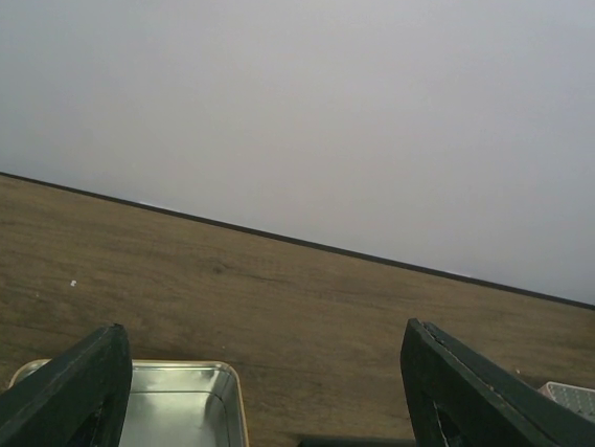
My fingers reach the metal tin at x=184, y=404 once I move 8 cm to the left, 27 cm down and 20 cm forward.
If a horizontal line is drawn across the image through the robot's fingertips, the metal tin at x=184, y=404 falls below it.
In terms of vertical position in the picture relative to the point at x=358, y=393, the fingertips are further up.
